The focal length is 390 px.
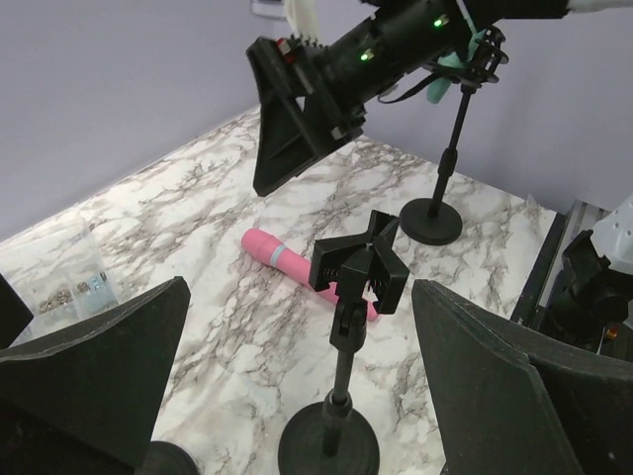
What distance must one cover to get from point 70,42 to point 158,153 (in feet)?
0.847

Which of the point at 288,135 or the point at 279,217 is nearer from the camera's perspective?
the point at 288,135

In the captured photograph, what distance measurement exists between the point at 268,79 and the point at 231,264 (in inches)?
14.25

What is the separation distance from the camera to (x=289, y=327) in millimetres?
532

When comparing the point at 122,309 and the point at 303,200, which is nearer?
the point at 122,309

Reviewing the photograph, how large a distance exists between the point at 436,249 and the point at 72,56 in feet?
2.142

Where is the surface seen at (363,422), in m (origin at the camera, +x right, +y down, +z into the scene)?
(0.051, 0.205, 0.439)

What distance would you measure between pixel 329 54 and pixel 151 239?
457 mm

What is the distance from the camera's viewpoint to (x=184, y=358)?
0.493m

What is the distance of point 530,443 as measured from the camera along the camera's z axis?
0.229ft

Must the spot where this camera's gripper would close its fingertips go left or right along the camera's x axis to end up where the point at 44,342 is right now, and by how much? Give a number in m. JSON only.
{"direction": "left", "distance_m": 0.056}

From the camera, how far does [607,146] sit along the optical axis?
664 mm

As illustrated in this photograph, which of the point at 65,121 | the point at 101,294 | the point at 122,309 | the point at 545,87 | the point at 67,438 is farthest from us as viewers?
the point at 545,87

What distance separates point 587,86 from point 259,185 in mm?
609

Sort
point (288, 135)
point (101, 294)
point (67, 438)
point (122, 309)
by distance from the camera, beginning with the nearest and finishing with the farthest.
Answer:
point (67, 438), point (122, 309), point (288, 135), point (101, 294)

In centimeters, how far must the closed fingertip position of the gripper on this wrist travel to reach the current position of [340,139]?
20.5

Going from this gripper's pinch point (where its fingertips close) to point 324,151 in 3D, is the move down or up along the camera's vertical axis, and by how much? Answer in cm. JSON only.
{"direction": "up", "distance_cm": 9.0}

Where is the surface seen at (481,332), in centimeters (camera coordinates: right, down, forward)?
(3.9, 2.2, 9.2)

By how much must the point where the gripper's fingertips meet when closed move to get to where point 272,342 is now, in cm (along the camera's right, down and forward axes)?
(-5.6, 11.5, 36.4)

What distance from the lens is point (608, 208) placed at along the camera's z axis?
0.718 m

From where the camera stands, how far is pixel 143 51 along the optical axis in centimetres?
68.3

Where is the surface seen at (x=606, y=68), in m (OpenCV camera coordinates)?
(0.455, -0.274, 0.605)

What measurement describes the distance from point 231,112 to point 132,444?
0.916 meters

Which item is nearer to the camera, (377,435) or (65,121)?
(377,435)

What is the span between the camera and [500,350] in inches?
3.21

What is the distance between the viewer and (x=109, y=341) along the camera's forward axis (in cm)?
9.4

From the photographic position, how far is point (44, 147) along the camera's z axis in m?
0.618
